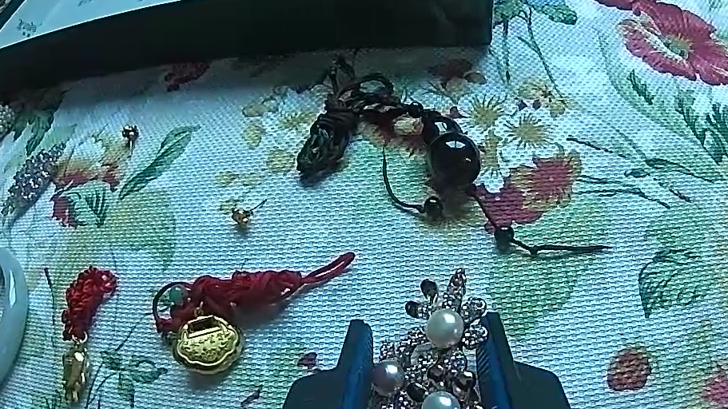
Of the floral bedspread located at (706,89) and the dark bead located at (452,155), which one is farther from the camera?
floral bedspread
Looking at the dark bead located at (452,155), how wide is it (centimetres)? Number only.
1.7
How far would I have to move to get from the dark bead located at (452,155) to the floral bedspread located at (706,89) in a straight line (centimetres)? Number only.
12.2
